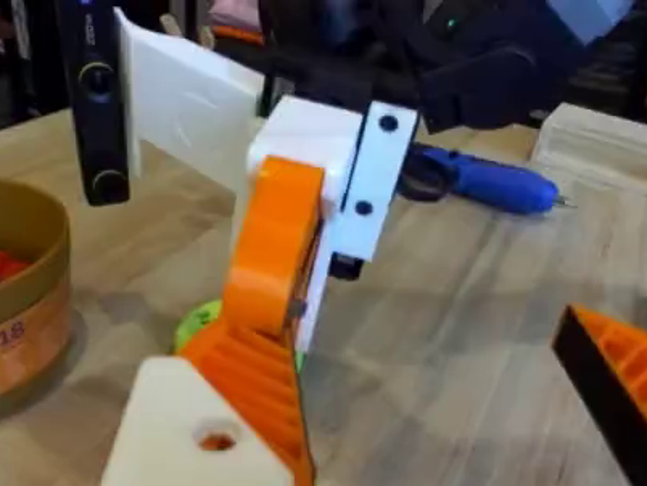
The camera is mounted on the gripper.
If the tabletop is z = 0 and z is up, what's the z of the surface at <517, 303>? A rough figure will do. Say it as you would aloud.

Zero millimetres.

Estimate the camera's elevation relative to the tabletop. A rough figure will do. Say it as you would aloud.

Two hundred eighty-four millimetres.

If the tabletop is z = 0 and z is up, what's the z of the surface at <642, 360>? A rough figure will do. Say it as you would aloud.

Two hundred fifteen millimetres.

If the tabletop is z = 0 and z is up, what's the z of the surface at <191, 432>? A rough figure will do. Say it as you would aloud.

Two hundred seventeen millimetres.

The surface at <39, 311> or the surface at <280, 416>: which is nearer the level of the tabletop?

The surface at <39, 311>.

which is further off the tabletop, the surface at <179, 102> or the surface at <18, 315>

The surface at <179, 102>.

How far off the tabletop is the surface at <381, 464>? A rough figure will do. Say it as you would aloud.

Zero millimetres.

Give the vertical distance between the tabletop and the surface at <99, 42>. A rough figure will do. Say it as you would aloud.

Two hundred one millimetres.

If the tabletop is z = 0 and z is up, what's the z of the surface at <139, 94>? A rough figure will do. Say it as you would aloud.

One hundred seventy-seven millimetres.

